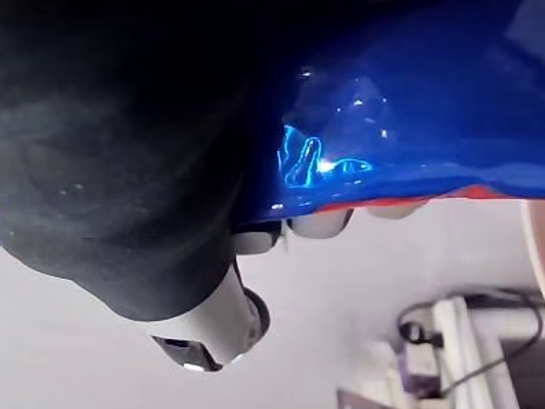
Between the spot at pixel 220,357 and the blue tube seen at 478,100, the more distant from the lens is the spot at pixel 220,357.
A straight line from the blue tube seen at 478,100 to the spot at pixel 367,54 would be 2cm long.
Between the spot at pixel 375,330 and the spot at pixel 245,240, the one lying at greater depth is the spot at pixel 375,330.
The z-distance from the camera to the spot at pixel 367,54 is 7cm.
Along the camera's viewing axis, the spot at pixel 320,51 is 7cm out.
